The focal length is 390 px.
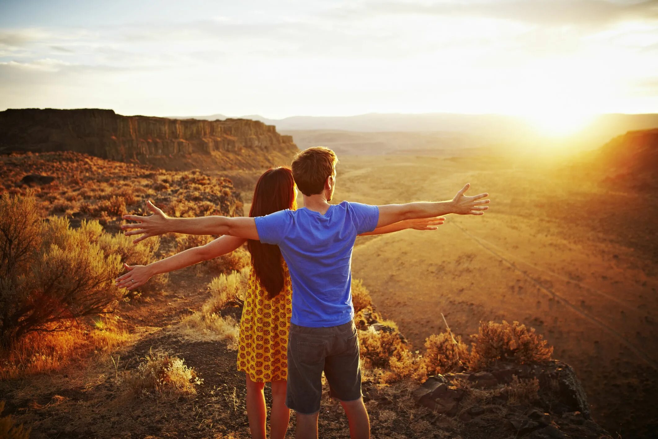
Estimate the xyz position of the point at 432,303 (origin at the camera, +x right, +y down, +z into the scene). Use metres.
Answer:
(3.60, 2.92, 13.47)

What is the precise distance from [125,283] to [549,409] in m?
4.92

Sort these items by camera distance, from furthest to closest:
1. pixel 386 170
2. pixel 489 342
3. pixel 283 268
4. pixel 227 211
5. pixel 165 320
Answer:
pixel 386 170 > pixel 227 211 > pixel 165 320 > pixel 489 342 > pixel 283 268

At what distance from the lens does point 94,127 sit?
4528cm

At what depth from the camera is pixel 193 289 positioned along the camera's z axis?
8.90 meters

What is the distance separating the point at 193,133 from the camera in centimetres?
5416

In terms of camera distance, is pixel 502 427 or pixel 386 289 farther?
pixel 386 289

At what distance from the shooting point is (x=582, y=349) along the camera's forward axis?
35.3ft

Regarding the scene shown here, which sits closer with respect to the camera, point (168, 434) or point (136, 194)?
point (168, 434)

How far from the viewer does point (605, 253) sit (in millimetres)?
17078

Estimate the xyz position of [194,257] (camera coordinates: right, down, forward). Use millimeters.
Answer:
(-873, 244, 2506)

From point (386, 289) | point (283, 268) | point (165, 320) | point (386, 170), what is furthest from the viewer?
point (386, 170)

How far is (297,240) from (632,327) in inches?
535

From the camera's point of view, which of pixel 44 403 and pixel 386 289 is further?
pixel 386 289

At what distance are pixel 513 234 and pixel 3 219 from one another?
20336 millimetres

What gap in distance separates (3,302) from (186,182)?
696 inches

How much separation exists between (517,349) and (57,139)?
50868 millimetres

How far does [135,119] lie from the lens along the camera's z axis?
47812 millimetres

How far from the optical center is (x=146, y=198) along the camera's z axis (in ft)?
54.2

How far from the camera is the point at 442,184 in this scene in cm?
4194

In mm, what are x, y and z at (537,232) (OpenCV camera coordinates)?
(11005, 705, 20391)

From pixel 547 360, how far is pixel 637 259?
1462 cm

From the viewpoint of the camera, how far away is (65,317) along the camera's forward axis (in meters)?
5.38
